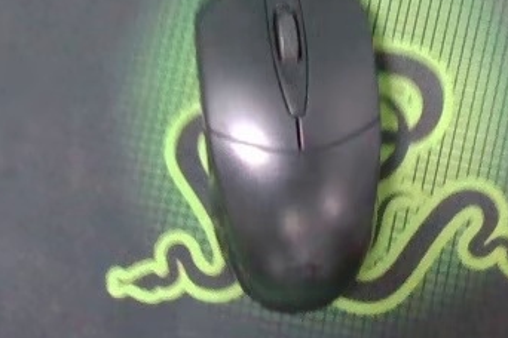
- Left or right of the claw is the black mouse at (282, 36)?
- Right.
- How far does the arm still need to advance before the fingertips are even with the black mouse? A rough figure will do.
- 16 centimeters.
